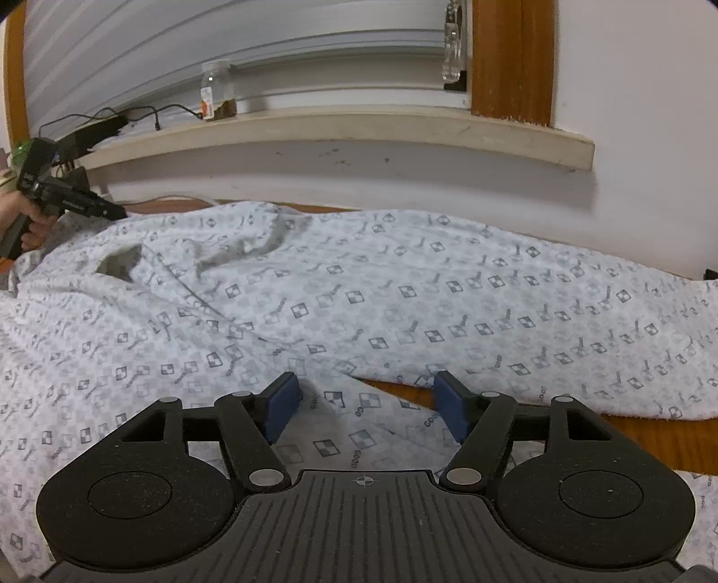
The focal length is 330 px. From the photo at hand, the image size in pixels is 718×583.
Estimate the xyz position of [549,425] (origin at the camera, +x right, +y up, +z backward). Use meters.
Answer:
(0.048, -0.035, -0.073)

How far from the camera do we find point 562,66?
205 millimetres

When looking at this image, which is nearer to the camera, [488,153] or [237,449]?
[237,449]

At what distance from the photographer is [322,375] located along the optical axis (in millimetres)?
158

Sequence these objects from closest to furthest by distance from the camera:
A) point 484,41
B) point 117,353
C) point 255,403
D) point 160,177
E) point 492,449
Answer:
1. point 492,449
2. point 255,403
3. point 117,353
4. point 484,41
5. point 160,177

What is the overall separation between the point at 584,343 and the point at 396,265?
0.143 meters

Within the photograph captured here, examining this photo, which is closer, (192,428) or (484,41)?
(192,428)

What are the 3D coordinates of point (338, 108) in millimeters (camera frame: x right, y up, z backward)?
(-29, 197, -317)

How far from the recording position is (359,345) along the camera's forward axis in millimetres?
177

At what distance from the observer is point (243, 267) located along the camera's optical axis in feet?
0.790

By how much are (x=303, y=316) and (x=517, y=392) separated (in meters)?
0.127

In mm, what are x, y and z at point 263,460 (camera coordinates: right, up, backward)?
(-21, -35, -60)

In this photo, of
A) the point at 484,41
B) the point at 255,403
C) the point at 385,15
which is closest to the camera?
the point at 255,403

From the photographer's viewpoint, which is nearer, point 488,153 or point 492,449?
point 492,449

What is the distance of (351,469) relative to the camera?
115mm

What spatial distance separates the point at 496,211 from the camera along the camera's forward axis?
311 millimetres

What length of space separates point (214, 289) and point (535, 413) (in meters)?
0.211

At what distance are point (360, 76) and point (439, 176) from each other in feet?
0.597

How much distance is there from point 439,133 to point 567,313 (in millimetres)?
176

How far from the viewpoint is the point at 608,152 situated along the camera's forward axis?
232 millimetres

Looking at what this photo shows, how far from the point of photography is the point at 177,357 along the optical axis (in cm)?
16.8

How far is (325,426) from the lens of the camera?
13.9 centimetres

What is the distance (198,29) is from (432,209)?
1.461 ft
